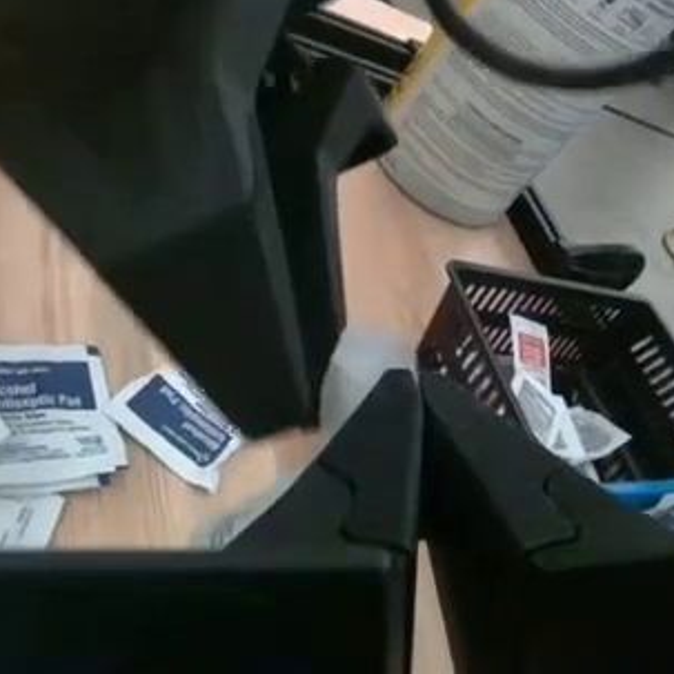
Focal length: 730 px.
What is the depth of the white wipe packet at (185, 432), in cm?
26.2
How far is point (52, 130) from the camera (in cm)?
10.7
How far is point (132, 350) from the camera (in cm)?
26.7
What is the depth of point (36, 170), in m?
0.106
